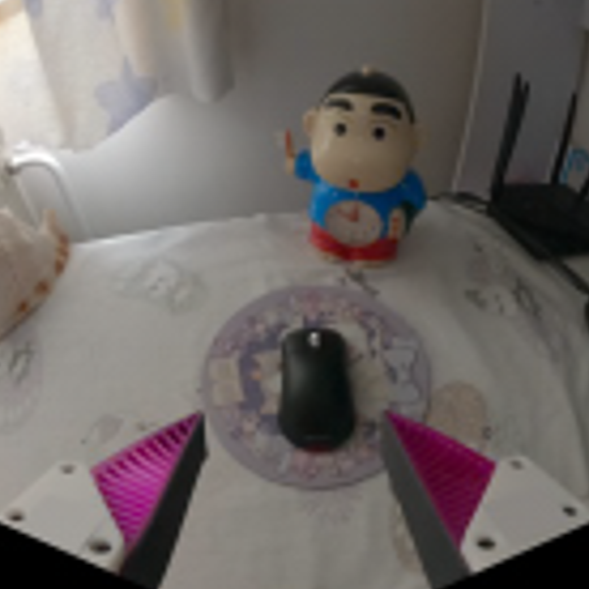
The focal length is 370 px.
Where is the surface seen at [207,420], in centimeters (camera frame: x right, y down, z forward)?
(-8.1, 11.8, 33.0)

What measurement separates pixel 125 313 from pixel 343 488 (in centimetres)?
30.7

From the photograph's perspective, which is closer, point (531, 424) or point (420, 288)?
point (531, 424)

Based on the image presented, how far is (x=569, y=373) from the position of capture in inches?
13.31

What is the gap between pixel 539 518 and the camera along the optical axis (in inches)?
2.49

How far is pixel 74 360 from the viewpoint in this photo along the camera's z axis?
368mm

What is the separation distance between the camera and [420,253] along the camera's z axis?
463 millimetres

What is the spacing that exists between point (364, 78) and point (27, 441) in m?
0.513

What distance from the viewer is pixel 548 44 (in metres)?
0.460

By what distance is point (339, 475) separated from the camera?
0.965ft

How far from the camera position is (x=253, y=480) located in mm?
294

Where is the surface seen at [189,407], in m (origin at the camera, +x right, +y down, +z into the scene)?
(-0.100, 0.110, 0.339)

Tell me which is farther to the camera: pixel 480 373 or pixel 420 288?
pixel 420 288

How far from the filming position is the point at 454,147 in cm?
68.9

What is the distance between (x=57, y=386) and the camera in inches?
13.62

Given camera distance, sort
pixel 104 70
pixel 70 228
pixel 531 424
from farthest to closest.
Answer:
1. pixel 70 228
2. pixel 104 70
3. pixel 531 424

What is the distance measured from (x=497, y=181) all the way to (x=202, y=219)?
0.581 meters

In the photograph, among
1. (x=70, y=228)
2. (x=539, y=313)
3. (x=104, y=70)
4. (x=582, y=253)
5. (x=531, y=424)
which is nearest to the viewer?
(x=531, y=424)

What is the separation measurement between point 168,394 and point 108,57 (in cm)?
47.7

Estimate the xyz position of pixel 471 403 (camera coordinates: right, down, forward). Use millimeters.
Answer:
(175, 110, 331)

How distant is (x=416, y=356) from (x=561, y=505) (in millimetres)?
308

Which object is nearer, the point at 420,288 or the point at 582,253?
the point at 420,288

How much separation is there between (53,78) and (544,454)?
777 millimetres
